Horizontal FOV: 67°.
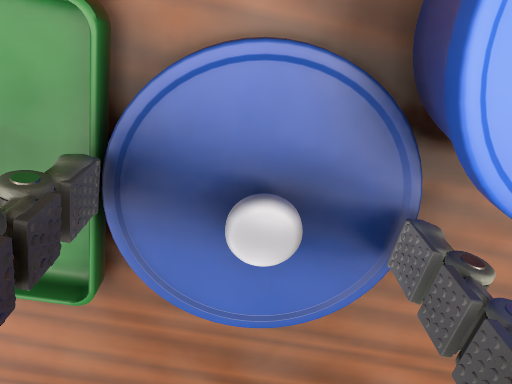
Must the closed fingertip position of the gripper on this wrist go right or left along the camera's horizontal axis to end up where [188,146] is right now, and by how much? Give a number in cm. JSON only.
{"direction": "left", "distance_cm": 2.5}

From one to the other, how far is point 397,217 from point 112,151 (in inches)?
4.58

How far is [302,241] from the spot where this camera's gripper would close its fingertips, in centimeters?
2.9

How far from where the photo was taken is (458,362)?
10.9cm

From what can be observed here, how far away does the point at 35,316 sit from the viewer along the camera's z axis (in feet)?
0.661

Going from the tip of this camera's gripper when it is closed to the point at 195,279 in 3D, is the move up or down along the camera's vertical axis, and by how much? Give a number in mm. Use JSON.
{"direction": "down", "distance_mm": 31}

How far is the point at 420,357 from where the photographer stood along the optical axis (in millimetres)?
217

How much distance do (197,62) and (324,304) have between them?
0.389 ft

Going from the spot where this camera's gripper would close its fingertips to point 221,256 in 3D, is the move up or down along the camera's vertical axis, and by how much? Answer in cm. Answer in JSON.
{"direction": "down", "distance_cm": 1.9}

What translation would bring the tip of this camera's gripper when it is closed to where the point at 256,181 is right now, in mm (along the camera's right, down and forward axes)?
(1, -13, 3)

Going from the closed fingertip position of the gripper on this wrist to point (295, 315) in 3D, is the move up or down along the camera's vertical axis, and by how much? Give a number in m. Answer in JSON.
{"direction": "down", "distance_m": 0.049}

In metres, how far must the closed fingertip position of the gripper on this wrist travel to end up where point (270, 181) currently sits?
0.015

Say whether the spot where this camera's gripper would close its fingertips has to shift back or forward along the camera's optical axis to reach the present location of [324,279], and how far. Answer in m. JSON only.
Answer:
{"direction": "forward", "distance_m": 0.024}

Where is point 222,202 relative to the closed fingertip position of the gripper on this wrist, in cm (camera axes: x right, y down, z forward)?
(-1.3, -0.4, 0.7)

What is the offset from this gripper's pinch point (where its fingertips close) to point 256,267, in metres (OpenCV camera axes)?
(0.001, 0.025, 0.021)

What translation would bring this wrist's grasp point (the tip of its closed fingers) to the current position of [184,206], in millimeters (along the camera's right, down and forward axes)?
(-28, -3, 8)

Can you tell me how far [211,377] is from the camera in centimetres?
22.2

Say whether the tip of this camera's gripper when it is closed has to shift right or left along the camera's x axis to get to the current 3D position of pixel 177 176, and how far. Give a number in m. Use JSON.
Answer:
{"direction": "left", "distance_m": 0.030}

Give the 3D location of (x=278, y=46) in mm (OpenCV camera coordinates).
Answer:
(8, -49, 130)

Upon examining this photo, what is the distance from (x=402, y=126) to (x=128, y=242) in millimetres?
118
